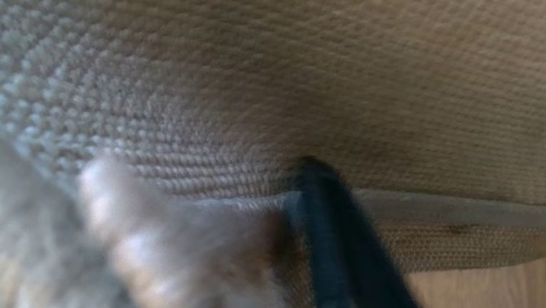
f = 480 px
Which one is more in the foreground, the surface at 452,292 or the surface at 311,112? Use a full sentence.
Depth-wise, of the surface at 452,292 and the surface at 311,112, the nearer is the surface at 311,112.

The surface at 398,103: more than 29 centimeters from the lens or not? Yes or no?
No

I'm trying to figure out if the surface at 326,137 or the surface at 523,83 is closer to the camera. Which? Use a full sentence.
Between the surface at 326,137 and the surface at 523,83, the one more in the foreground is the surface at 326,137.

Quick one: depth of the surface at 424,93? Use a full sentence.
In camera coordinates, the surface at 424,93 has a depth of 14.0 centimeters.

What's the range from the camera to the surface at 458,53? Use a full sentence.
The surface at 458,53 lies at roughly 14.2 centimeters from the camera.

